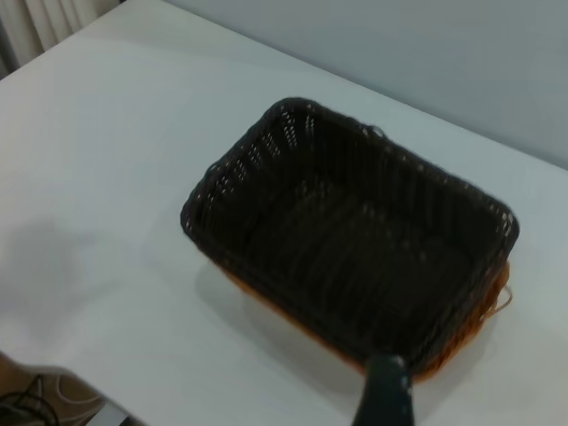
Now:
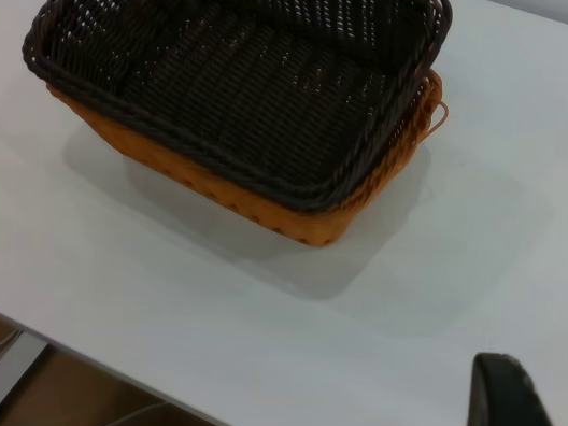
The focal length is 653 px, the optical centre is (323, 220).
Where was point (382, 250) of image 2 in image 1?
[446, 402]
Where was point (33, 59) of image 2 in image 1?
[188, 225]
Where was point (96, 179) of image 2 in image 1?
[218, 310]
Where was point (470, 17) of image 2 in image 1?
[542, 192]
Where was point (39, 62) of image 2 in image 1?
[193, 230]
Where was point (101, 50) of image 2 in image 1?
[237, 213]
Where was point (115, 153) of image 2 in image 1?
[235, 288]
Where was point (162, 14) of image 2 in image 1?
[286, 182]
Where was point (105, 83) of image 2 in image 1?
[237, 238]
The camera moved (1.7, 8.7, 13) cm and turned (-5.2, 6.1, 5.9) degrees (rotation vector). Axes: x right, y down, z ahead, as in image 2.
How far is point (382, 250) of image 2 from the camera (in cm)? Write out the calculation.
Same point in image 1: (446, 402)
Lens distortion: small
Without the rotation = (446, 402) rotated by (5.2, -6.1, -5.9) degrees = (388, 328)
Disparity in y = 328 - 250 = 78 px
Pixels from centre = 328 - 220 = 108 px
Depth = (focal length * move down - pixels from centre * move ahead) / disparity = (653 * 8.7 - 108 * 13) / 78 = (5681.1 - 1404) / 78 = 4277.1 / 78 = 54.8 cm
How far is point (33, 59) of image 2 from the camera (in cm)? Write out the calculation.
Same point in image 1: (188, 225)
Lens distortion: small
Without the rotation = (188, 225) rotated by (5.2, -6.1, -5.9) degrees = (111, 183)
Disparity in y = 183 - 59 = 124 px
Pixels from centre = 183 - 220 = -37 px
Depth = (focal length * move down - pixels from centre * move ahead) / disparity = (653 * 8.7 - (-37) * 13) / 124 = (5681.1 - (-481)) / 124 = 6162.1 / 124 = 49.7 cm
